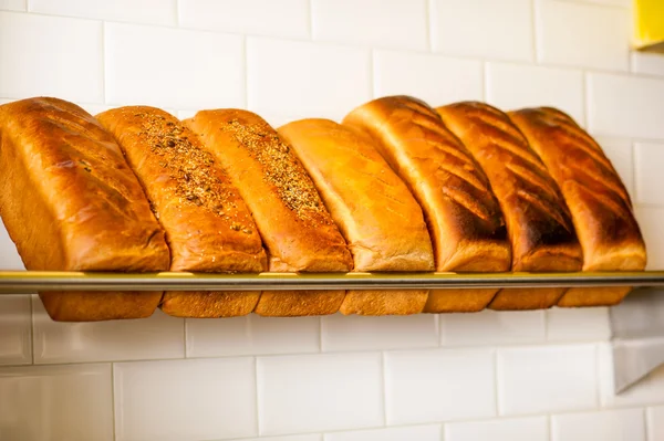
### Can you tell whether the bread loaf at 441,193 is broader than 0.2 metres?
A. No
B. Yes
A

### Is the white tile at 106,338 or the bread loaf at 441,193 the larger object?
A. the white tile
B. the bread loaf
B

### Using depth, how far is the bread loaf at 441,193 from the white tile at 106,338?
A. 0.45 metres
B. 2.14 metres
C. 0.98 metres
A

